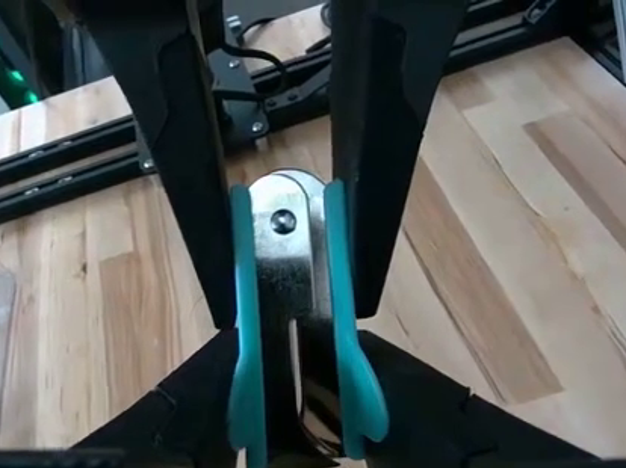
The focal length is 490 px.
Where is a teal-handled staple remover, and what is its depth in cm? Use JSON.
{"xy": [306, 400], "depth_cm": 9.2}
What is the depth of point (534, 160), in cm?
40.0
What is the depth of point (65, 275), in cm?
44.2
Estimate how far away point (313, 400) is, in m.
0.09
